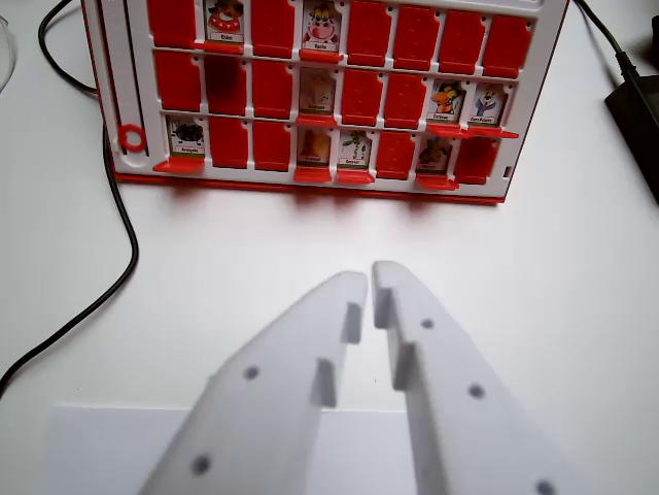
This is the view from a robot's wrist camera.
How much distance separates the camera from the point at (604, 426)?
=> roughly 25.4 centimeters
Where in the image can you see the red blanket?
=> I can't spot any red blanket.
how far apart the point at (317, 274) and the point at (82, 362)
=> roughly 16.7 centimeters
